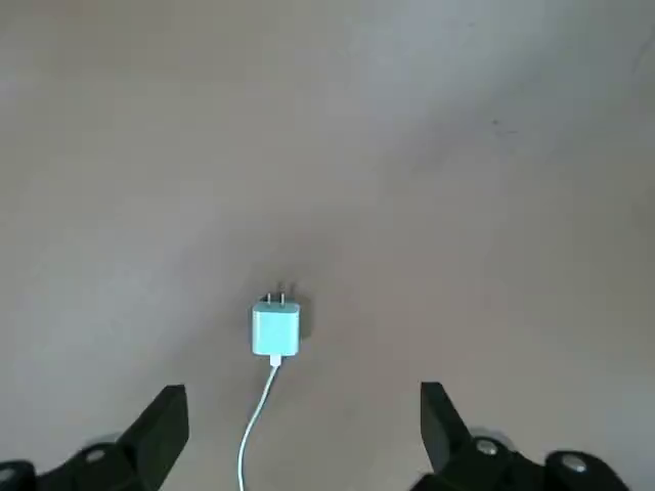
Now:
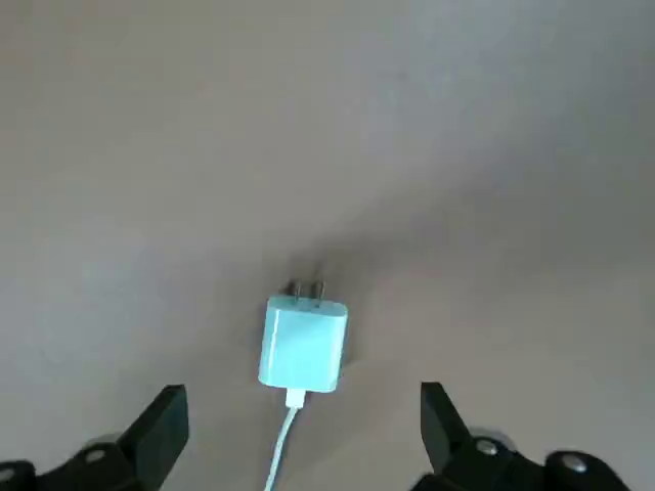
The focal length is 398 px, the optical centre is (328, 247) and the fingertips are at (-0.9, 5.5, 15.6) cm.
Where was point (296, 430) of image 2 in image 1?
[278, 379]
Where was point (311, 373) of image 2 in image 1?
[282, 346]
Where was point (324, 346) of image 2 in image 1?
[288, 331]
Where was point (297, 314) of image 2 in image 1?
[270, 314]
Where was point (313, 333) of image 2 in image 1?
[281, 324]
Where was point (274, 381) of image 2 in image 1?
[261, 351]
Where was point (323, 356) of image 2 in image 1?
[287, 337]
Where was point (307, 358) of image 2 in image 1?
[278, 338]
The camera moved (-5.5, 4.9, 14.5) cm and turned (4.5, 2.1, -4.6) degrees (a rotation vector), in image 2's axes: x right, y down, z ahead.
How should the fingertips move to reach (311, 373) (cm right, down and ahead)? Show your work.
Same point in image 1: (282, 346)
Lens distortion: small
Without the rotation = (282, 346) rotated by (-4.5, -2.1, 4.6) degrees = (257, 376)
Shift in x = 257 - 311 = -54 px
Pixels from centre = 257 - 328 = -71 px
Depth = (focal length * move right - pixels from centre * move ahead) / shift = (398 * (-5.5) - (-71) * 14.5) / (-54) = (-2189 - (-1029.5)) / (-54) = -1159.5 / (-54) = 21.5 cm
Right of the camera = (x - centre x) * depth / focal length = (311 - 328) * 21.5 / 398 = -0.9 cm
Down from the camera = (y - centre y) * depth / focal length = (373 - 247) * 21.5 / 398 = 6.8 cm
From the fingertips = (right, down, depth) - fingertips = (-0.9, 6.8, 21.5) - (-0.9, 5.5, 15.6) = (0.0, 1.3, 5.9) cm
Would the fingertips close on that exact spot? no
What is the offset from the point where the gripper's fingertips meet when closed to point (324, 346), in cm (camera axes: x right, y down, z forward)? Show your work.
Same point in image 1: (288, 331)
Lens distortion: small
Without the rotation = (288, 331) rotated by (-4.5, -2.1, 4.6) degrees = (264, 361)
Shift in x = 264 - 324 = -60 px
Pixels from centre = 264 - 328 = -64 px
Depth = (focal length * move right - pixels from centre * move ahead) / shift = (398 * (-5.5) - (-64) * 14.5) / (-60) = (-2189 - (-928)) / (-60) = -1261 / (-60) = 21.0 cm
Right of the camera = (x - centre x) * depth / focal length = (324 - 328) * 21.0 / 398 = -0.2 cm
Down from the camera = (y - centre y) * depth / focal length = (346 - 247) * 21.0 / 398 = 5.2 cm
From the fingertips = (right, down, depth) - fingertips = (-0.2, 5.2, 21.0) - (-0.9, 5.5, 15.6) = (0.7, -0.3, 5.4) cm
Would the fingertips close on that exact spot? no
